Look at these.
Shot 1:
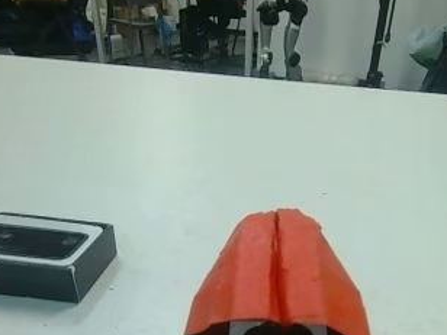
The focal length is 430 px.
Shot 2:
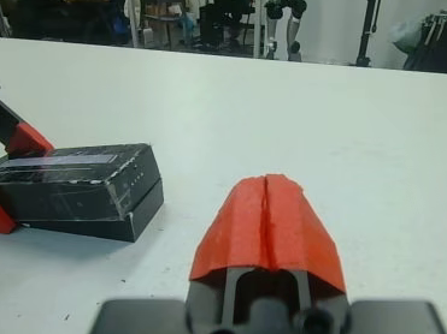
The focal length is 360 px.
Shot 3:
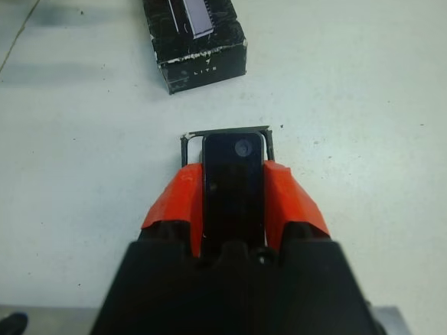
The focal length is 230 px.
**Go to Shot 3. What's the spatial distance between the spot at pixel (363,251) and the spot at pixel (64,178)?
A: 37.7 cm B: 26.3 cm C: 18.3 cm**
C

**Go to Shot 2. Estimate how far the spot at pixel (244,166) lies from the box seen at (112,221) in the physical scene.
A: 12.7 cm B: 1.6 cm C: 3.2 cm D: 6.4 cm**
A

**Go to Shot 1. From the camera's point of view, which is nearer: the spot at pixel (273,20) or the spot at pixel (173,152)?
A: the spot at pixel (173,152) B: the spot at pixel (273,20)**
A

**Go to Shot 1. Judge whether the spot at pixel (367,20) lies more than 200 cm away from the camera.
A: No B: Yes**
B

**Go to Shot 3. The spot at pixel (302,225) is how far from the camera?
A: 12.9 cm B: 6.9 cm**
B

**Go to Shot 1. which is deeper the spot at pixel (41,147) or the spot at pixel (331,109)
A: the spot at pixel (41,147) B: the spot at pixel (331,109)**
B

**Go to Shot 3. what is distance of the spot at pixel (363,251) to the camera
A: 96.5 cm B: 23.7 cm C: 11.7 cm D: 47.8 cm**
C

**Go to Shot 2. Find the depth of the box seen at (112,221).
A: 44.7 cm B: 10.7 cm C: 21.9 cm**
C

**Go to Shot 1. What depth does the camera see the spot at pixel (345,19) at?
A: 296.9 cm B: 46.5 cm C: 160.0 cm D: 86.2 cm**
A

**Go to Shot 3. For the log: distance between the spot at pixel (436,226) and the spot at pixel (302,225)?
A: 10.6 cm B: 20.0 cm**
A

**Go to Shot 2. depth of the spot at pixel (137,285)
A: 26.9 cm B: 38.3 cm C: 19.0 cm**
C

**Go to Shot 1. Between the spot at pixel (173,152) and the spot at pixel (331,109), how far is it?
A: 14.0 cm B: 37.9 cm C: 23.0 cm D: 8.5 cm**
C

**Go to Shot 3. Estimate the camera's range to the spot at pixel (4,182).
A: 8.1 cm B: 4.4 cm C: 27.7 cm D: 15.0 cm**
D

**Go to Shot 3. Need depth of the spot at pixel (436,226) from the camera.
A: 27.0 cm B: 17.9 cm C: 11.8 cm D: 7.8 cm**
C

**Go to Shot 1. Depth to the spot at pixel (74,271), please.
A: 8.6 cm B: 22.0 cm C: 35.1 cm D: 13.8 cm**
B

